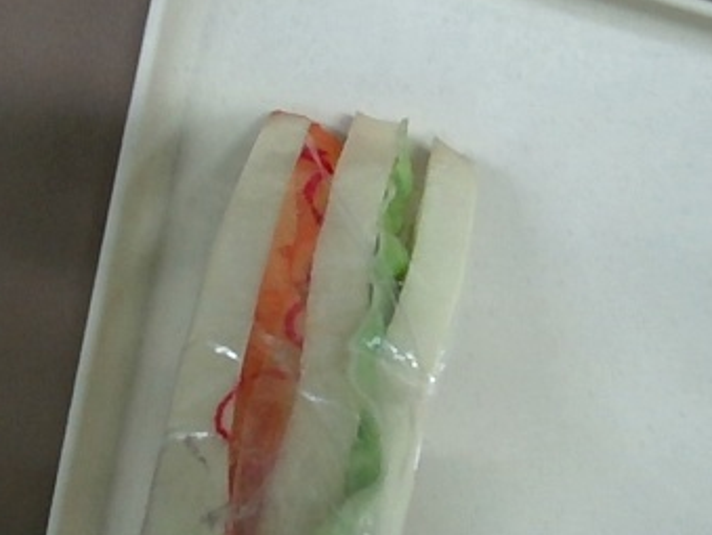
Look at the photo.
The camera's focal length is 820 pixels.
Prompt: The surface at (353, 59) nearer to the lens than the surface at (202, 387)?
Response: No

Prompt: The surface at (587, 1) nearer to the lens than the sandwich at (311, 418)?
Response: No

Prompt: The surface at (542, 410) nearer to the lens than the surface at (343, 364)?
Response: No

Prompt: How far does the surface at (679, 294) lie from the point of view of this shot, in inches? A rough figure will do.
Response: Approximately 8 inches

Prompt: Say whether the surface at (43, 45) is located less than 10 inches from the camera that shot this.
Response: Yes

Prompt: How much is the distance from the sandwich at (311, 418) to the surface at (679, 294), in inches? A rough figure will do.
Response: Approximately 5 inches

